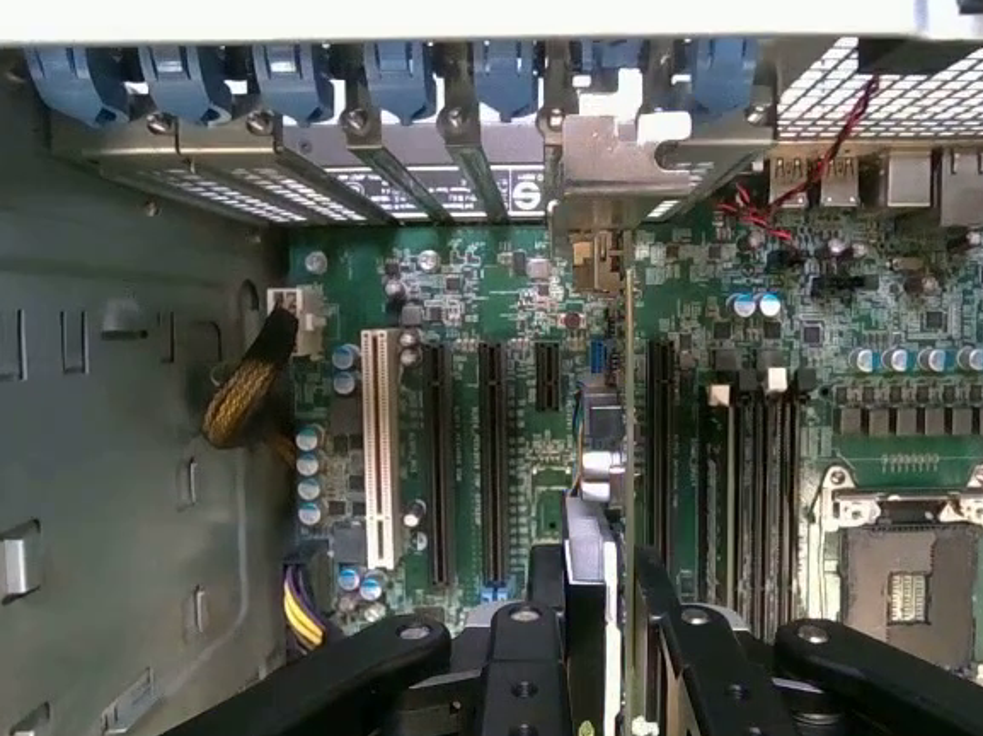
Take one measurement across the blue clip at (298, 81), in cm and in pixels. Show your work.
Actual span: about 1.2 cm
Opposite edges: (260, 89), (325, 76)
Apparent span = sqrt((325 - 260)^2 + (89 - 76)^2) = 66 px
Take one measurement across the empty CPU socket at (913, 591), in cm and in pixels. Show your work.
Actual span: about 4.9 cm
Opposite edges: (844, 584), (971, 598)
Apparent span = sqrt((971 - 844)^2 + (598 - 584)^2) = 128 px
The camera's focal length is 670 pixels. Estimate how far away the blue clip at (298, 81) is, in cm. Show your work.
Distance = focal length * actual span / apparent span = 670 * 1.2 / 66 = 12.2 cm
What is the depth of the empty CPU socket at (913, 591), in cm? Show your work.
Distance = focal length * actual span / apparent span = 670 * 4.9 / 128 = 25.6 cm
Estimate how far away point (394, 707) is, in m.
0.093
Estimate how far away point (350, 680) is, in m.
0.087
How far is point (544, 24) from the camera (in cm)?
9.4
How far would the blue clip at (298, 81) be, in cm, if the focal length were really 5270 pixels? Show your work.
Distance = focal length * actual span / apparent span = 5270 * 1.2 / 66 = 95.8 cm
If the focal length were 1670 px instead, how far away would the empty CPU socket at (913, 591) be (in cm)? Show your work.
Distance = focal length * actual span / apparent span = 1670 * 4.9 / 128 = 63.9 cm
